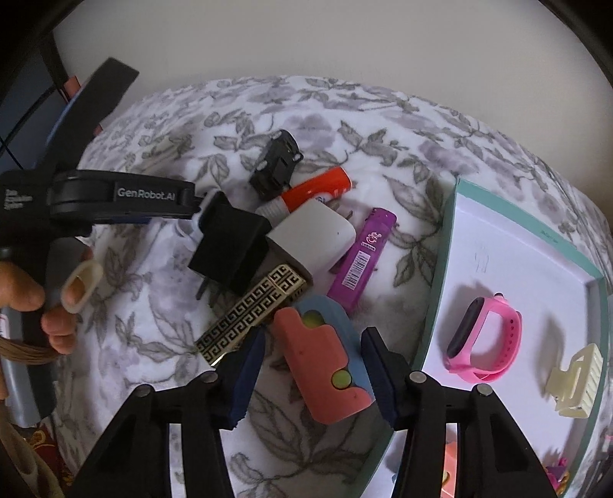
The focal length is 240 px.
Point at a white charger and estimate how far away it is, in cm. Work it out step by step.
Position in the image: (314, 241)
Edges: (291, 214), (340, 258)
Size in pixels = √((340 − 291)² + (258 − 214)²) = 66 px
True size ≈ 4.2 cm
Distance = focal length × true size ÷ size in pixels = 240 × 4.2 ÷ 66 = 15.3 cm
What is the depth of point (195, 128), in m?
0.266
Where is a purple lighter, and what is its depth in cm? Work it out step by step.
Position in the image: (364, 257)
Edges: (348, 252), (375, 265)
Size in pixels = √((375 − 348)² + (265 − 252)²) = 30 px
True size ≈ 2.0 cm
Distance = focal length × true size ÷ size in pixels = 240 × 2.0 ÷ 30 = 16.0 cm
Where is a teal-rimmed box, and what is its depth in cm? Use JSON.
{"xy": [441, 268], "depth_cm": 12.9}
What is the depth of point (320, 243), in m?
0.139
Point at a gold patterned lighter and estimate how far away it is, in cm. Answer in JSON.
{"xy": [249, 318], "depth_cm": 13.4}
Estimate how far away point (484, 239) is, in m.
0.153
